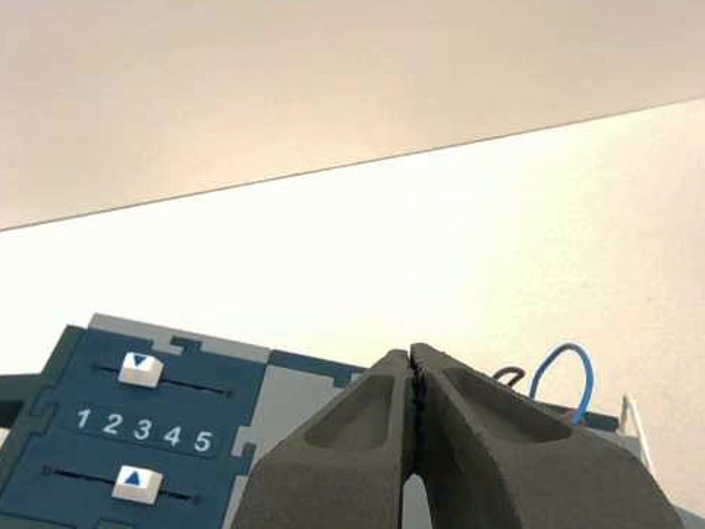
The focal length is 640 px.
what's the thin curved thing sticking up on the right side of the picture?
it's a loop of blue wire or cable.

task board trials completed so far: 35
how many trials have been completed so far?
35 trials

Is the surface at (519, 103) more remote from the camera than the surface at (534, 449)? (Y/N)
Y

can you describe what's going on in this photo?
a dark two-fingered gripper is closed in the foreground, in front of a dark blue and grey panel with white sliders and printed numbers. a couple of wires poke up on the right, and the background is a plain pale surface with a beige area above it.

